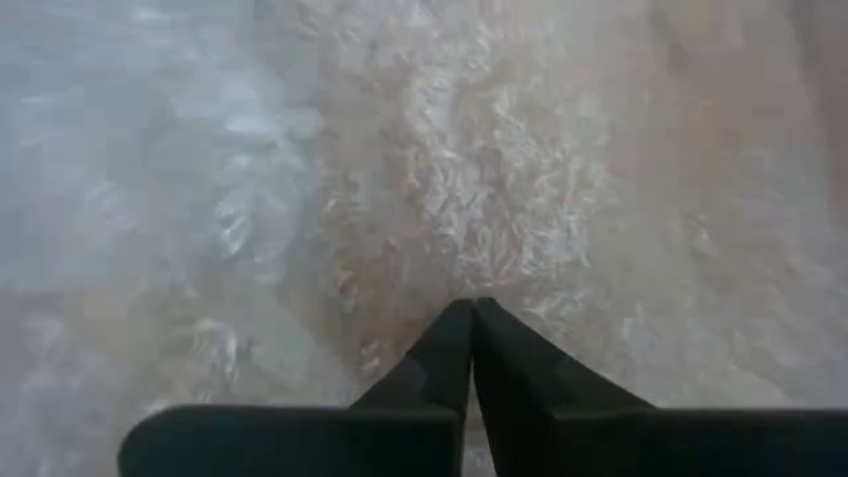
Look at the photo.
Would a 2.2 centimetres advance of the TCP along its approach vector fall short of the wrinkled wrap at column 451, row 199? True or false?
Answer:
false
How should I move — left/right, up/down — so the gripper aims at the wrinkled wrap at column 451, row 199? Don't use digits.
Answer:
zero centimetres to the left, then three centimetres up
